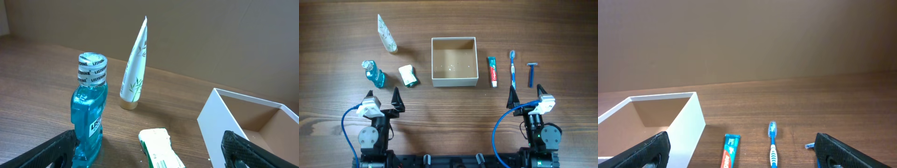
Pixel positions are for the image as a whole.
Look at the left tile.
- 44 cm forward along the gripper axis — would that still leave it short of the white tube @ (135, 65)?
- Nope
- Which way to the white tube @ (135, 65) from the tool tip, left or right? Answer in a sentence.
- Aligning the TCP with the white tube @ (135, 65) requires a shift to the left.
